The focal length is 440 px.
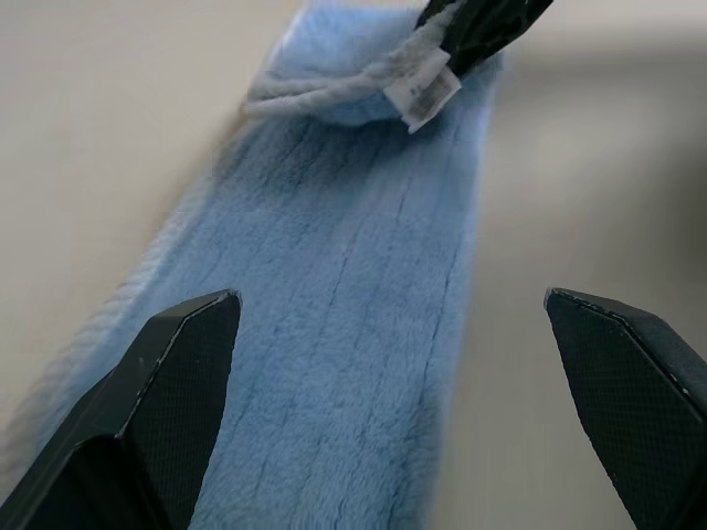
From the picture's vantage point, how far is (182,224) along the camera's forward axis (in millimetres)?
182

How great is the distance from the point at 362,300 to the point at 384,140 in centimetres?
9.4

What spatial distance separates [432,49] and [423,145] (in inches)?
1.70

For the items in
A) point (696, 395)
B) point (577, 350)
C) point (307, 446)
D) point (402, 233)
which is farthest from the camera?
point (402, 233)

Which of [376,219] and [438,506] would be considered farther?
[376,219]

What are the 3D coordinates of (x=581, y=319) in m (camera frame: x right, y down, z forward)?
(0.045, 0.011, 0.086)

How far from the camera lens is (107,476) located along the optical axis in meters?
0.056

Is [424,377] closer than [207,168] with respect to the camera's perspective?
Yes

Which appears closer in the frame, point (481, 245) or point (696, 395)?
point (696, 395)

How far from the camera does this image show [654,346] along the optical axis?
67 millimetres

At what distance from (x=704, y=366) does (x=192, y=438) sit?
79mm

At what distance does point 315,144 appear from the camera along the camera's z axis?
210 mm

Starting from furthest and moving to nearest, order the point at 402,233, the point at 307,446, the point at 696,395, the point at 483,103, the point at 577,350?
the point at 483,103
the point at 402,233
the point at 307,446
the point at 577,350
the point at 696,395

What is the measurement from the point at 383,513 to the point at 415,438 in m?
0.022

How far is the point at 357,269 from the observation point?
16.0cm

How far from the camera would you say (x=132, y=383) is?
61mm

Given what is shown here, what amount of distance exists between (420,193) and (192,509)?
15.0 centimetres

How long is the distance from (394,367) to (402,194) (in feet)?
0.268

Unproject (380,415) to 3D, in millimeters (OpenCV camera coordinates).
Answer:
(8, 44, 126)

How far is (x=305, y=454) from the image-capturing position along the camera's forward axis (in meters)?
0.118

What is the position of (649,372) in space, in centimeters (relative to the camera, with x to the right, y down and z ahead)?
(4.5, 1.6, 6.5)

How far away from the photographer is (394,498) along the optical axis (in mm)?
114

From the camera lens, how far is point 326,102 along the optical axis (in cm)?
19.3
